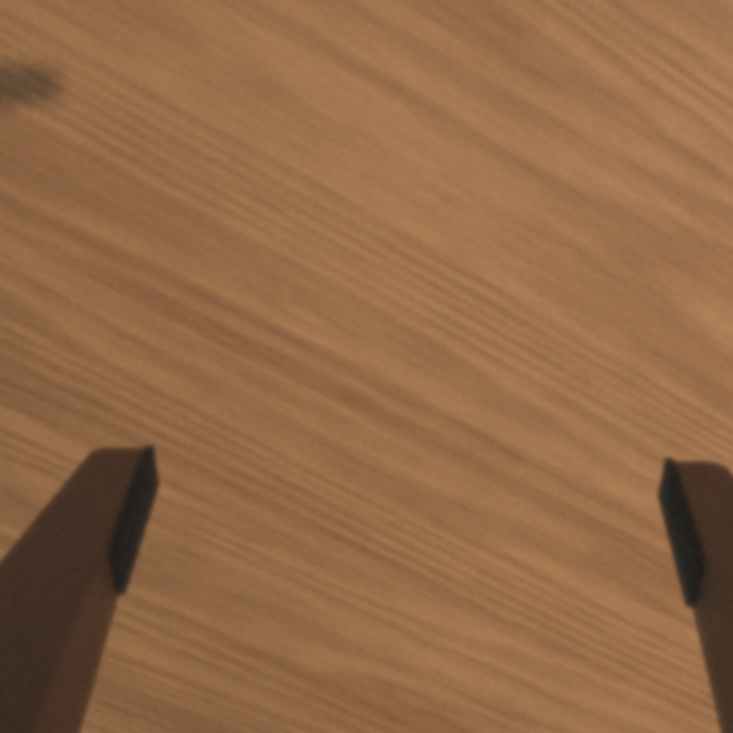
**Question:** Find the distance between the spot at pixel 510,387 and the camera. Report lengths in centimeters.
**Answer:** Its depth is about 29 cm.

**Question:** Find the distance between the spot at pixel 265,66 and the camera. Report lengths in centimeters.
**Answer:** Its depth is about 24 cm.

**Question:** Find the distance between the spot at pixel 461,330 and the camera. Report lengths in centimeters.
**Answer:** Its depth is about 28 cm.

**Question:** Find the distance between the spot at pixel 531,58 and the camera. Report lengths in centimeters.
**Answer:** Its depth is about 23 cm.

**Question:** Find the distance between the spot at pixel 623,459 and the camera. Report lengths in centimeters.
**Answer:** Its depth is about 30 cm.

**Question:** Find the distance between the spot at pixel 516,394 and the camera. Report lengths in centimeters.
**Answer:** Its depth is about 29 cm.

